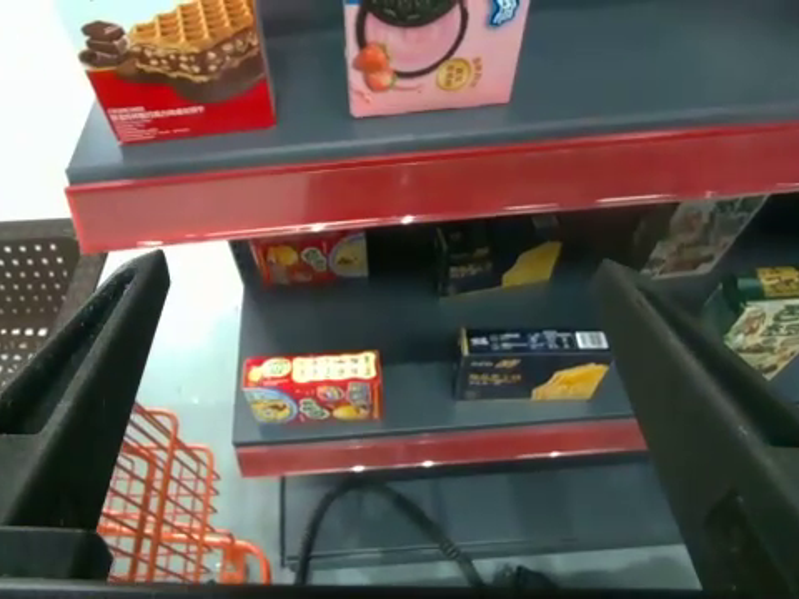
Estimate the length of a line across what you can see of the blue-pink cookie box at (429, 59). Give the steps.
True size ≈ 9.4 cm
Opposite edges: (345, 59), (518, 59)
Size in pixels = 518 − 345 = 173 px
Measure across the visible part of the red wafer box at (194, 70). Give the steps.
True size ≈ 9.2 cm
Opposite edges: (94, 87), (263, 59)
Size in pixels = √((263 − 94)² + (87 − 59)²) = 171 px
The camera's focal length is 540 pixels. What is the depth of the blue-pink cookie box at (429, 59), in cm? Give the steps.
Depth = focal length × true size / size in pixels = 540 × 9.4 / 173 = 29.3 cm
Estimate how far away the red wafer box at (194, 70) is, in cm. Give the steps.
Depth = focal length × true size / size in pixels = 540 × 9.2 / 171 = 29.1 cm
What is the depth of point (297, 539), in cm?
104.9
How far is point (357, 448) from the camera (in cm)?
68.9
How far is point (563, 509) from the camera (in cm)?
94.2
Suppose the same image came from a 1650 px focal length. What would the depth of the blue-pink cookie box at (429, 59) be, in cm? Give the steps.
Depth = focal length × true size / size in pixels = 1650 × 9.4 / 173 = 89.7 cm
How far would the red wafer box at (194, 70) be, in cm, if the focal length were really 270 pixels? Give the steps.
Depth = focal length × true size / size in pixels = 270 × 9.2 / 171 = 14.5 cm
